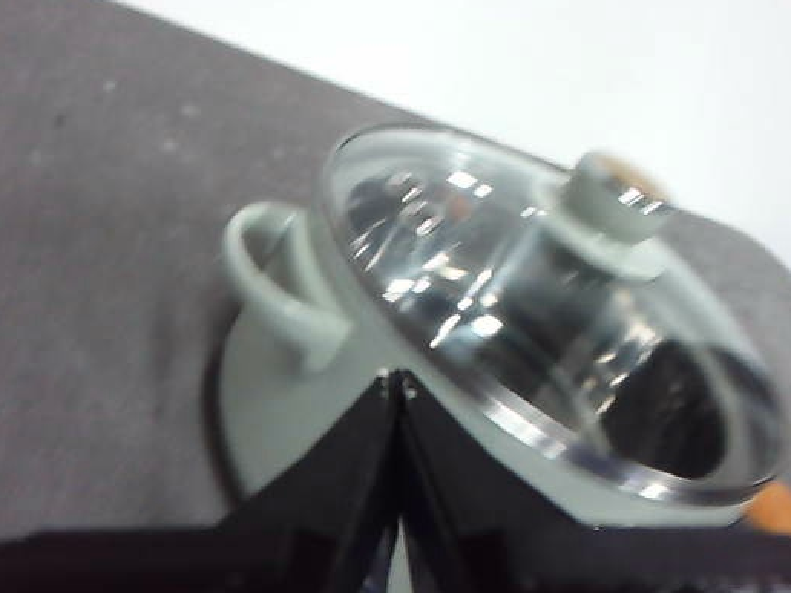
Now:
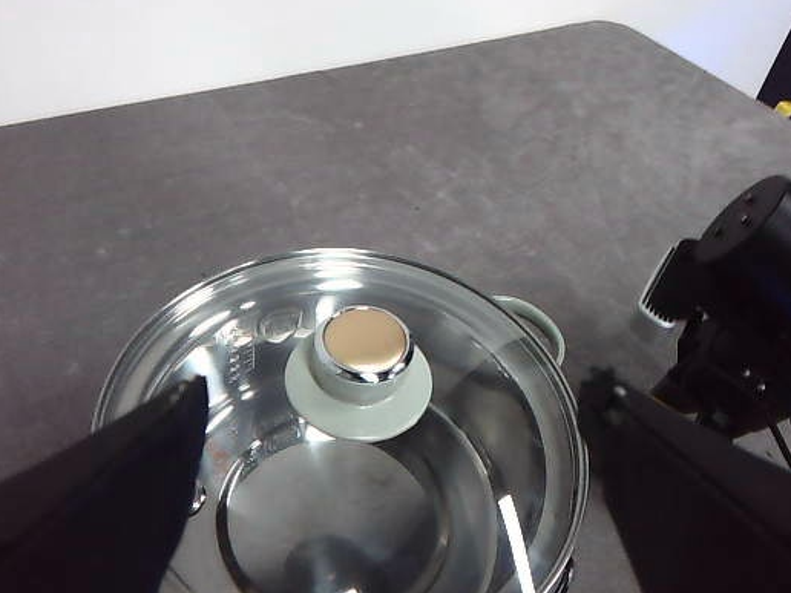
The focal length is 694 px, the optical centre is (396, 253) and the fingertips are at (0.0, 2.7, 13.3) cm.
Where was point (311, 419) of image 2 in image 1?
[552, 216]
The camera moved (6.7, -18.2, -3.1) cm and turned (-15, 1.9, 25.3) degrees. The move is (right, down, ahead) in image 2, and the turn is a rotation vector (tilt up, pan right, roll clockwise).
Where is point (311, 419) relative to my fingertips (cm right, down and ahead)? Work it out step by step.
In image 1: (552, 216)
Lens distortion: small
With the camera's turn undone = (552, 216) rotated by (15, -1.9, -25.3) degrees = (464, -30)
Parallax in y = -30 - 419 = -449 px
Pixels from centre = -30 - 253 = -283 px
Depth = (focal length · move down - pixels from centre · move ahead) / parallax = (694 · (-18.2) - (-283) · (-3.1)) / (-449) = (-12630.8 - 877.3) / (-449) = -13508.1 / (-449) = 30.1 cm
Right of the camera = (x - centre x) · depth / focal length = (311 - 396) · 30.1 / 694 = -3.7 cm
Down from the camera = (y - centre y) · depth / focal length = (419 - 253) · 30.1 / 694 = 7.2 cm
Offset = (right, down, depth) - fingertips = (-3.7, 7.2, 30.1) - (0.0, 2.7, 13.3) = (-3.7, 4.5, 16.8) cm
Would the fingertips close on that exact spot? no
